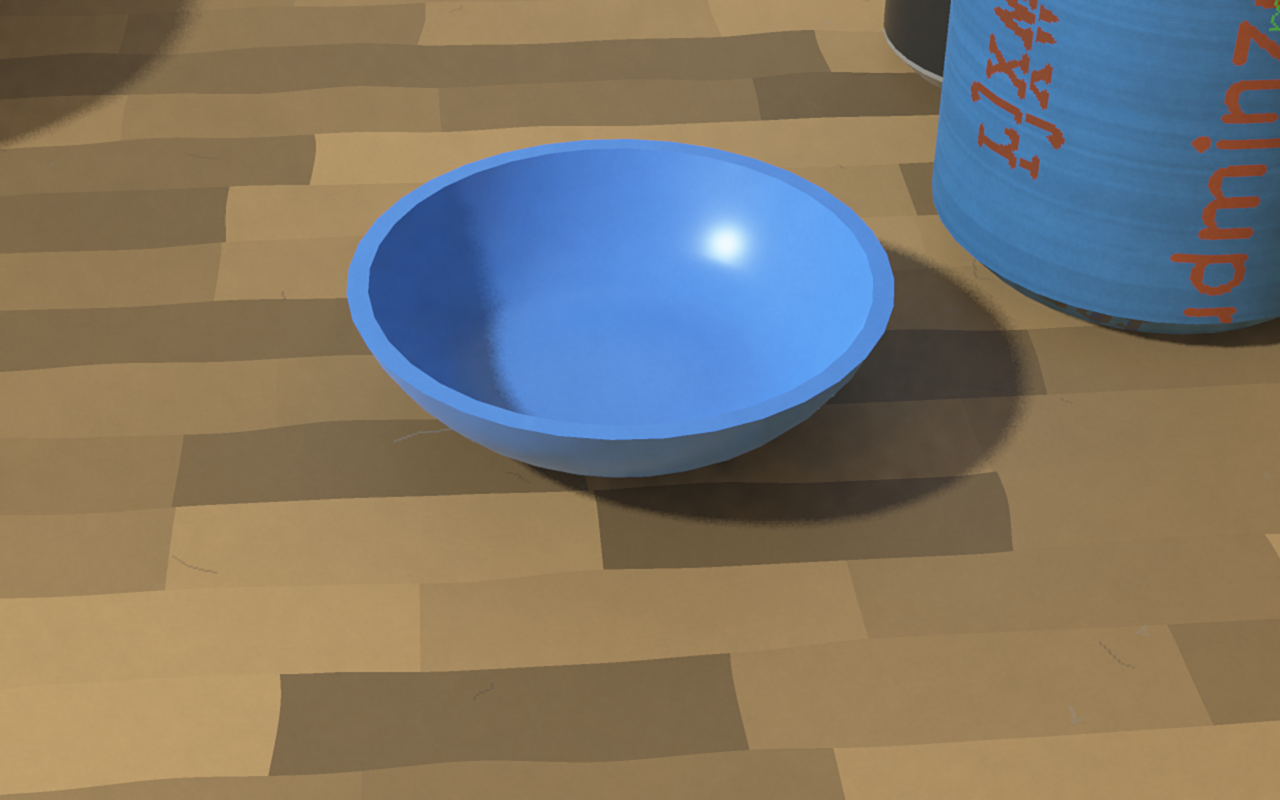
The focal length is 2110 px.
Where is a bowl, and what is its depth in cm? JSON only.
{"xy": [620, 303], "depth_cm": 32.6}
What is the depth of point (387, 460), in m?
0.301
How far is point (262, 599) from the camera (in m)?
0.277
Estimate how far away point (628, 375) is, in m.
0.311
